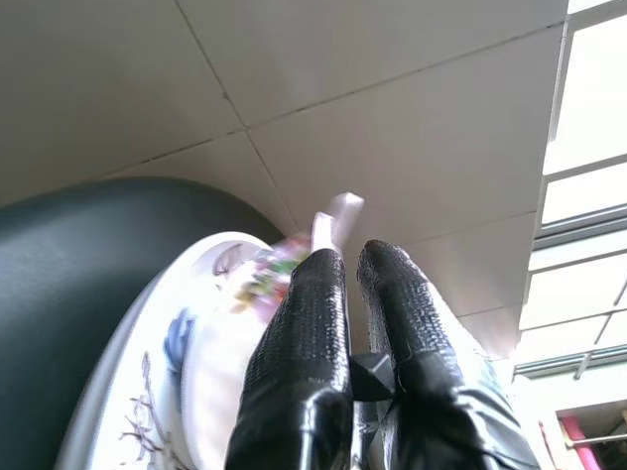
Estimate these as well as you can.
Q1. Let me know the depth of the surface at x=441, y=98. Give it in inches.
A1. 13.7

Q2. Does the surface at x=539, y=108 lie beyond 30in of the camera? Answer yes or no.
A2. No

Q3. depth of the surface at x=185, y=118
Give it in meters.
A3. 0.342

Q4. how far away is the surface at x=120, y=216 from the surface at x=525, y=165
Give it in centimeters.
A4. 39.9

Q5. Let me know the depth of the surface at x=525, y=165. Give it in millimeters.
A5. 423

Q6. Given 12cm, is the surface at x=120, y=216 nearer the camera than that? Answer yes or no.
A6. No

